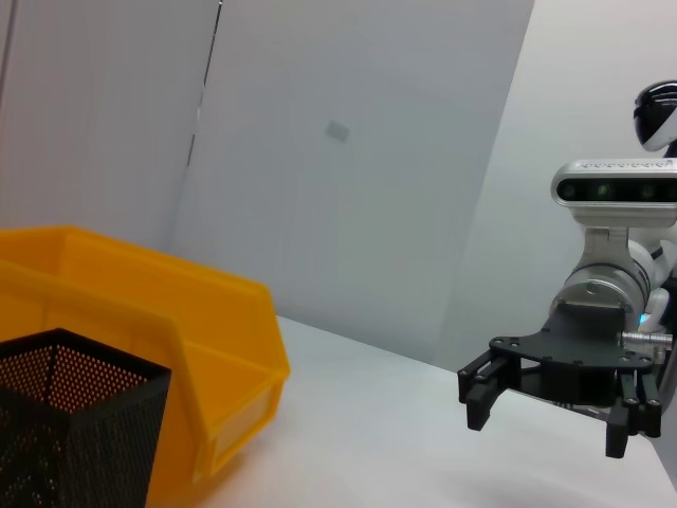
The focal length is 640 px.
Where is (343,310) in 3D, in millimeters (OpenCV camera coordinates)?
(16, 74, 874)

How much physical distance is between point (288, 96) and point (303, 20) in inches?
3.84

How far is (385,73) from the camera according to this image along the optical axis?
0.83 metres

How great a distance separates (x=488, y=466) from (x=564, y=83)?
1.94m

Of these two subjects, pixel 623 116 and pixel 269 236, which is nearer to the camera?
pixel 269 236

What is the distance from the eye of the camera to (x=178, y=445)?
0.37 meters

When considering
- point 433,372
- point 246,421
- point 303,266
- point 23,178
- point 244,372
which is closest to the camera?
point 246,421

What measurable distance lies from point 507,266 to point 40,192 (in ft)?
6.37

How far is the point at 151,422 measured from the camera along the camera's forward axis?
308 millimetres

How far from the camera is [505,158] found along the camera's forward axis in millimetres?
2286

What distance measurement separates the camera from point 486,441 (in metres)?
0.61

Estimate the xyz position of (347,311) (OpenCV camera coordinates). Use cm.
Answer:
(2.2, 7.5, 87.3)

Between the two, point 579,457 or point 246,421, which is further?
point 579,457

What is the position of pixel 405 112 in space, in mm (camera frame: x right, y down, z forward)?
(95, -185, 828)

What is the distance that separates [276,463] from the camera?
0.48 meters

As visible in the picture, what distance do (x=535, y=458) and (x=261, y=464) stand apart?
0.27 metres

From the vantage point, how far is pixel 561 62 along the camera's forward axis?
221.2cm

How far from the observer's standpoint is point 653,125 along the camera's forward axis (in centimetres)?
182.0

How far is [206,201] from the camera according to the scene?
0.90 meters

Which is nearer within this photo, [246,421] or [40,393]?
[40,393]

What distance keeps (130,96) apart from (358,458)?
0.45 meters

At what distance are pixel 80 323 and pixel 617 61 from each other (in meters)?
2.21

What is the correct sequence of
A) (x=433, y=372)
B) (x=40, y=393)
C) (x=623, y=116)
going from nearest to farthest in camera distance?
(x=40, y=393) → (x=433, y=372) → (x=623, y=116)
